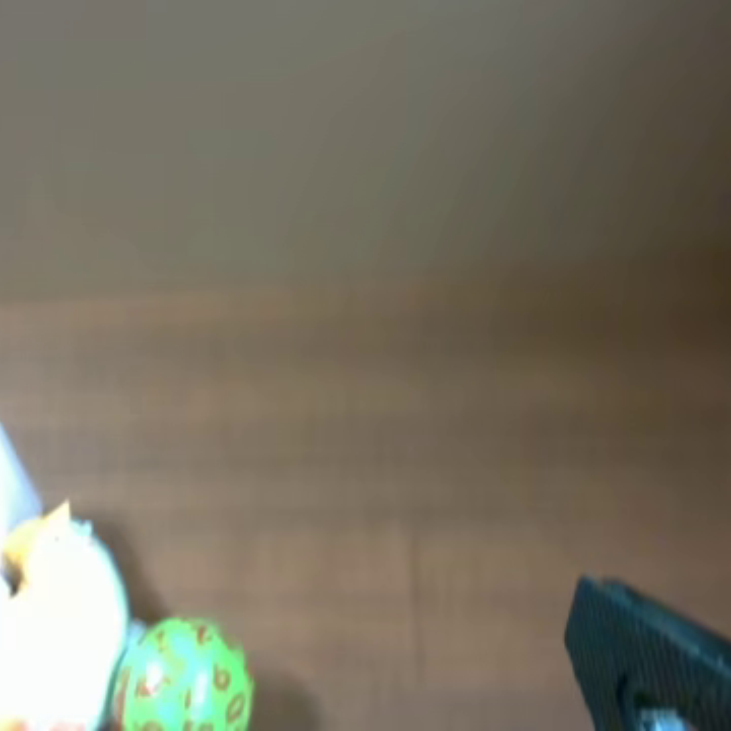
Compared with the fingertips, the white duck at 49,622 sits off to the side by 11 cm to the left.
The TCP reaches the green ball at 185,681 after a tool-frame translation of 4 cm to the left, 17 cm down and 13 cm forward.
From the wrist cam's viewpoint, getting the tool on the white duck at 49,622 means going down.
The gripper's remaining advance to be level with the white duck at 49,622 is 16 cm.
